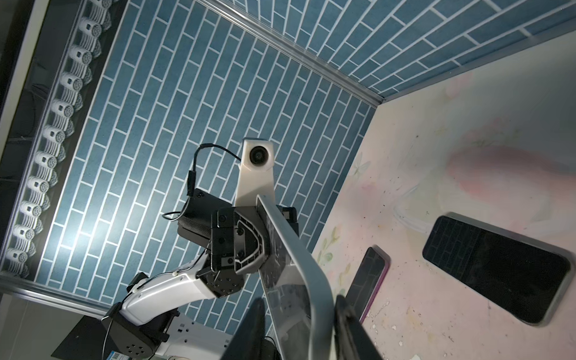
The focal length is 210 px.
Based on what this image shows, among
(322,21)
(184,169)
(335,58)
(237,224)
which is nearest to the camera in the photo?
(237,224)

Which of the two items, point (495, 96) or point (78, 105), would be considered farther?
point (78, 105)

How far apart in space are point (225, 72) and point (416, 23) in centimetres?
53.8

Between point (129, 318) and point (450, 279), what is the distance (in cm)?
50.4

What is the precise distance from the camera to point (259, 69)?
0.71 meters

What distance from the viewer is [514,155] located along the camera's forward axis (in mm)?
267

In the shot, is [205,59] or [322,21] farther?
[205,59]

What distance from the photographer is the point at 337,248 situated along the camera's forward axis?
0.60 metres

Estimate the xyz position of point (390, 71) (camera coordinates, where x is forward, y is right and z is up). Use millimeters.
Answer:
(588, 290, 283)

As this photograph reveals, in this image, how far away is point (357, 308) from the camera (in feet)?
1.36

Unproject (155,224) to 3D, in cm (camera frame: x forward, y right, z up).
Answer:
(73.0, -45.1, -14.4)

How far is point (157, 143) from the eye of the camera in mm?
699

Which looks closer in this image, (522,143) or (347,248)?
(522,143)

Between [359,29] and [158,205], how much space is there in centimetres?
76.6

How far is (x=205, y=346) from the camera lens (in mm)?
423

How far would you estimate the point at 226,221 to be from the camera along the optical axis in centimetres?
21.2

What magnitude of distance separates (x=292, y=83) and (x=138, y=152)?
545mm

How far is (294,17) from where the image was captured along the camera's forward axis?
0.57m

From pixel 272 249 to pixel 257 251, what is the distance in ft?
0.13

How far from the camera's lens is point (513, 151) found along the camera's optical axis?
0.883ft

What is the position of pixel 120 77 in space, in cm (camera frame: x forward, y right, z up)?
(66.6, -50.4, 28.8)

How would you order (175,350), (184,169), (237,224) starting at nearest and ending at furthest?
(237,224), (175,350), (184,169)

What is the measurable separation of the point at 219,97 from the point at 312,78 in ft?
1.05
